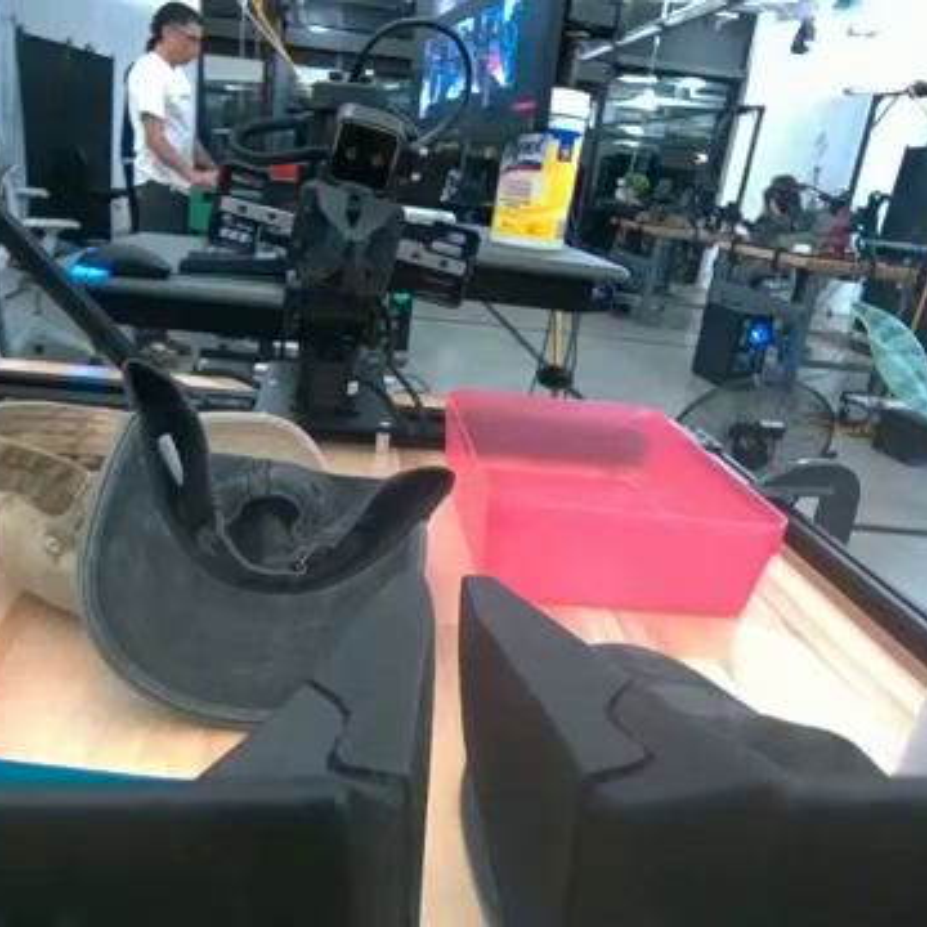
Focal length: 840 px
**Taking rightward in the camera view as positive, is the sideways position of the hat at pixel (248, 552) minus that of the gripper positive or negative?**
Negative

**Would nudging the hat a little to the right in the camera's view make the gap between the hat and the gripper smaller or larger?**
Smaller

